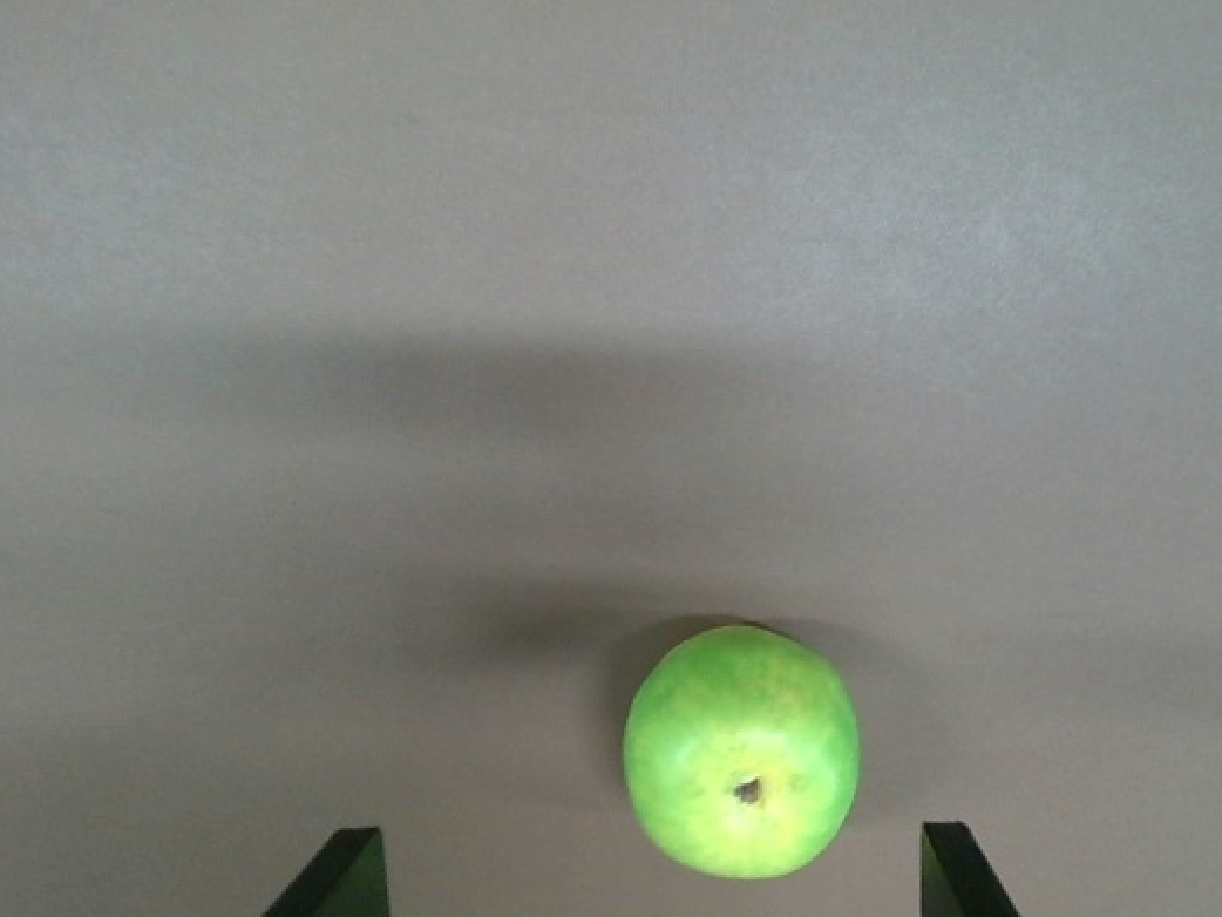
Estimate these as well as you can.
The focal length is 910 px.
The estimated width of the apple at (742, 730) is 7.3 centimetres.
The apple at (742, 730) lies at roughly 27.1 centimetres from the camera.
